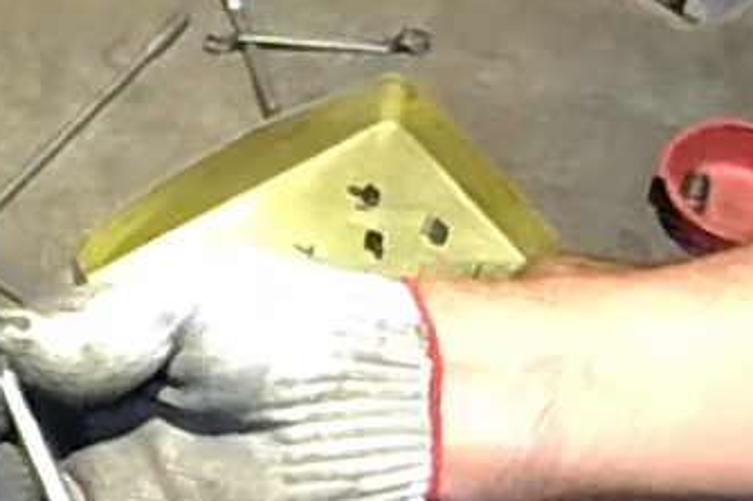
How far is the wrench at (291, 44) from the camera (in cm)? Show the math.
Edge pixels: (204, 42), (431, 42)
Actual size parallel to the image plane ≈ 19.5 cm
Size in the image = 431 - 204 = 227 px
Focal length ≈ 1360 px
Distance from the camera = focal length × actual size / size in the image = 1360 × 19.5 / 227 = 116.8 cm
